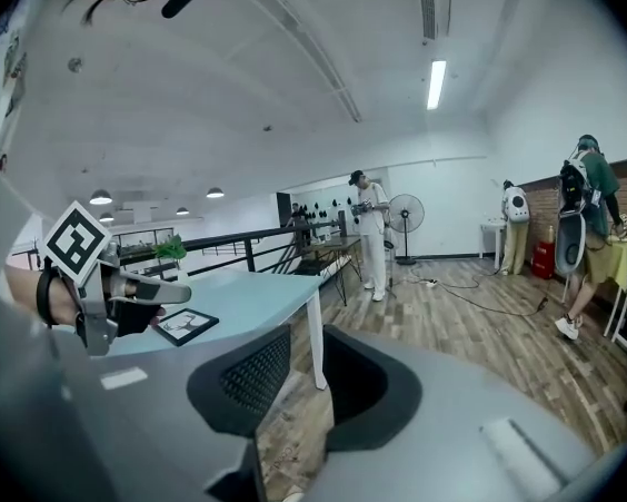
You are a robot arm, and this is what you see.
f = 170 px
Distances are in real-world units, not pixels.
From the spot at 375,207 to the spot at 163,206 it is 6.59m.
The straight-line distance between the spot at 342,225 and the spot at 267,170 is 2.79m.
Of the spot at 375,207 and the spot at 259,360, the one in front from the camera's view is the spot at 259,360.
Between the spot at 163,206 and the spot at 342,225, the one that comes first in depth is the spot at 342,225.
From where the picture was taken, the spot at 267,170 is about 4.53m away.
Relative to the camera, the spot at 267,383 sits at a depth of 0.07m.
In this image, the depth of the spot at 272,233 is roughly 1.78m.
